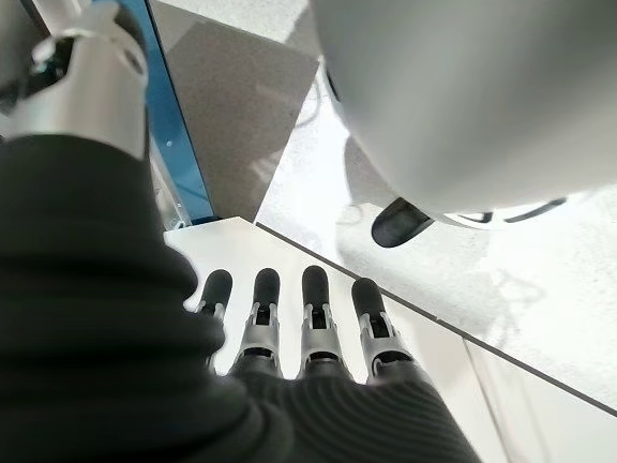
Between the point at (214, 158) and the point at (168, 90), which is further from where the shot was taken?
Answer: the point at (214, 158)
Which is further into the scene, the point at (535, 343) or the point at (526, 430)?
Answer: the point at (535, 343)
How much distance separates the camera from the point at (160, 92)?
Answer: roughly 30.6 centimetres
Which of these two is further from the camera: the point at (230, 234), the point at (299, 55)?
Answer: the point at (299, 55)
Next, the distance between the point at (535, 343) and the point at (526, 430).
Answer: roughly 28.1 centimetres
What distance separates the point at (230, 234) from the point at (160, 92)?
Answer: roughly 21.6 centimetres
